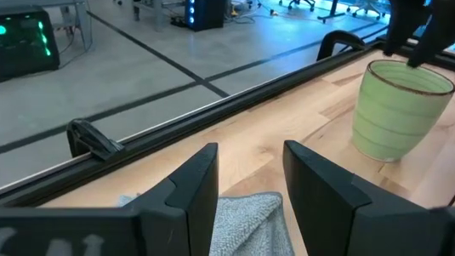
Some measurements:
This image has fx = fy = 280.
Looking at this image, is the green mug at pixel (406, 93) placed to the right or the left of the grey cloth at pixel (251, 230)?
1. right
2. left
-> 1
Which way does the green mug at pixel (406, 93) have to go in the picture to reach the grey cloth at pixel (251, 230)? Up or down?
1. down
2. up
-> 1
